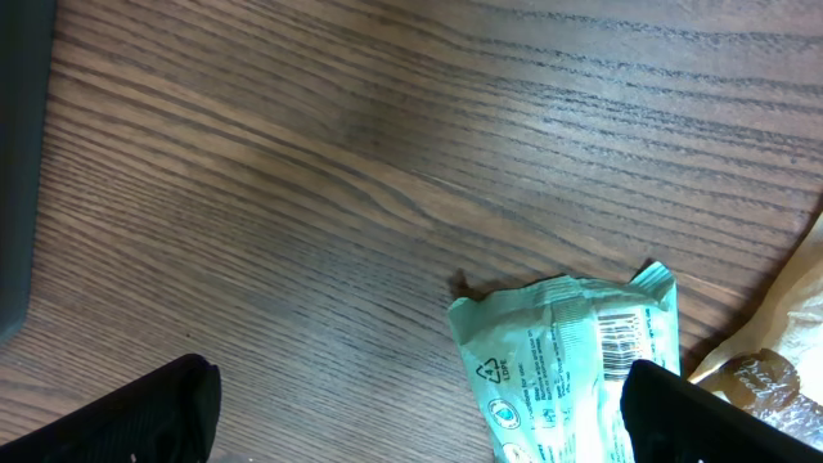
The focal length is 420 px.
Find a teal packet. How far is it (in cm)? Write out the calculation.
Position in the image: (553, 338)
Endpoints: (472, 388), (678, 357)
Size in pixels = sqrt((678 - 472)**2 + (388 - 357)**2) = 208 px
Physical size ~ 7.3 cm
Distance = focal length * physical size / size in pixels = 420 * 7.3 / 208 = 14.7 cm
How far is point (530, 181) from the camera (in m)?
0.152
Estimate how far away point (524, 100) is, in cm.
14.4
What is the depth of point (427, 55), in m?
0.144
